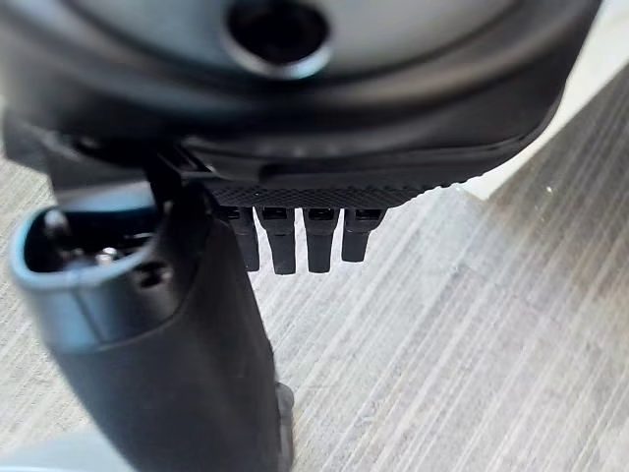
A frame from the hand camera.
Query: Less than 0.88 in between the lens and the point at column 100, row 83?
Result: No.
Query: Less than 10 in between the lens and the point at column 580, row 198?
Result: No.
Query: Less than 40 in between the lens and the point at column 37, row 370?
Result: Yes.
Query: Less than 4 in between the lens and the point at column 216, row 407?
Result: Yes.
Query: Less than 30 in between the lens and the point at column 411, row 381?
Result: Yes.
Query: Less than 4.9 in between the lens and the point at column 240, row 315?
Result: Yes.
